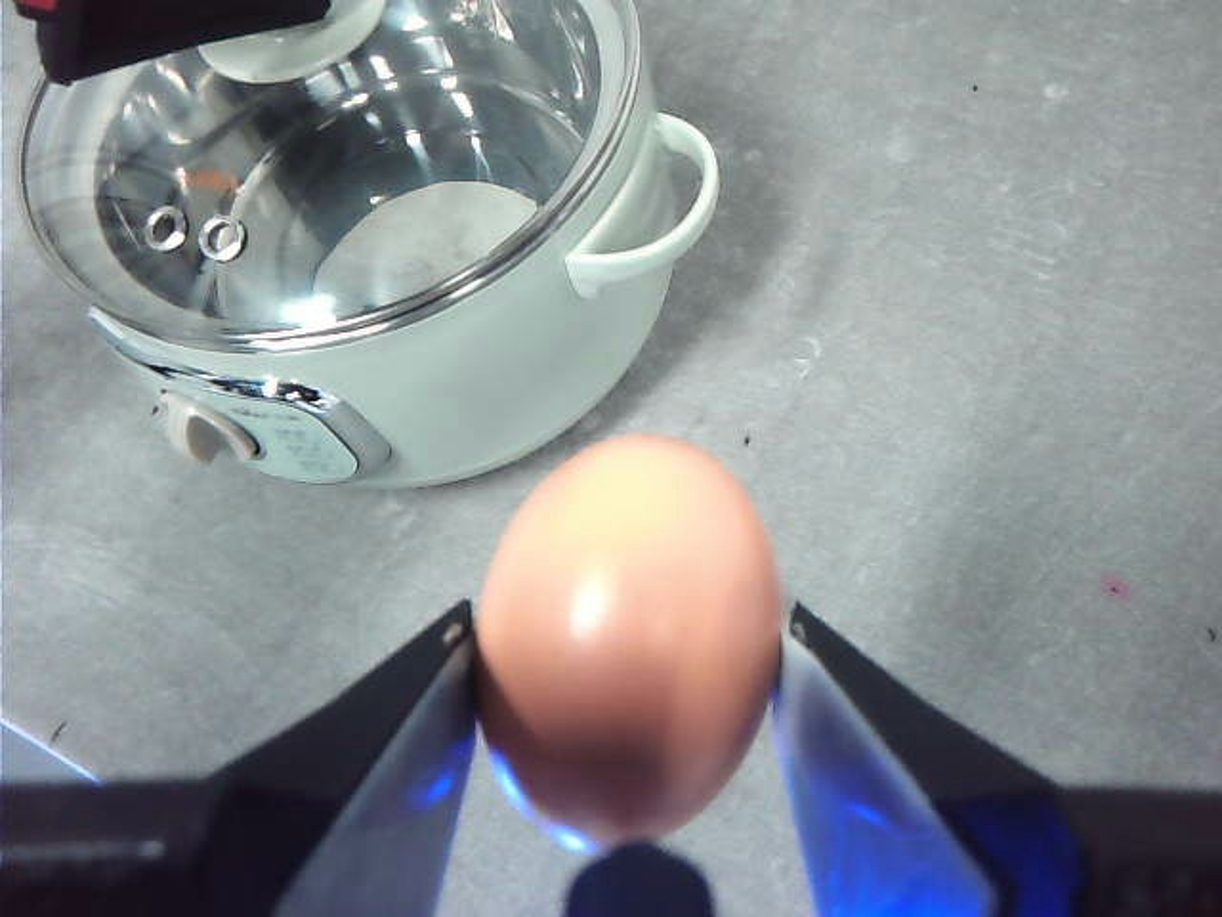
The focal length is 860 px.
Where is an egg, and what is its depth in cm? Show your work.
Position in the image: (631, 612)
Edge pixels: (629, 436), (629, 839)
Span in pixels = 839 − 436 = 403 px
Real span ≈ 5.3 cm
Distance = focal length × real span / span in pixels = 860 × 5.3 / 403 = 11.3 cm
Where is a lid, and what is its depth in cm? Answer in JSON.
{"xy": [302, 186], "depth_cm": 43.9}
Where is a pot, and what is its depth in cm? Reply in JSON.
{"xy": [375, 237], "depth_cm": 44.4}
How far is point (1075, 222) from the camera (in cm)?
42.2
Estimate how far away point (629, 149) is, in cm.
31.1
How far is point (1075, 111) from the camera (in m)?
0.450
